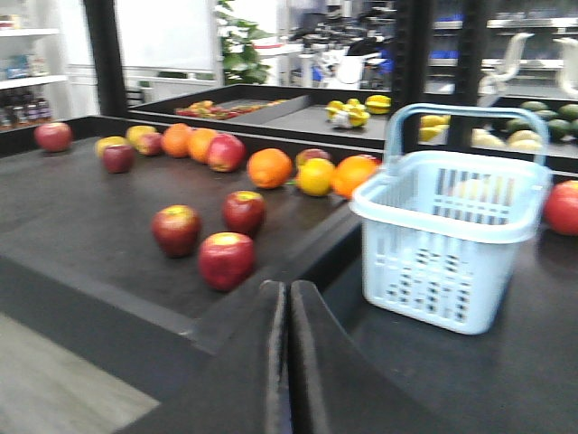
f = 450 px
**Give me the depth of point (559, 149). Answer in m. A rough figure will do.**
About 1.22 meters.

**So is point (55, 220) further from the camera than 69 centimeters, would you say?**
Yes.

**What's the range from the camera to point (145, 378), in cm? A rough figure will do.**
About 50 centimeters.

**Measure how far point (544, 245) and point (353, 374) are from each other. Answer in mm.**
About 785 millimeters.

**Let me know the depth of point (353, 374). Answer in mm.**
About 75 millimeters.

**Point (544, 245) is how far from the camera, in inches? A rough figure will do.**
About 29 inches.

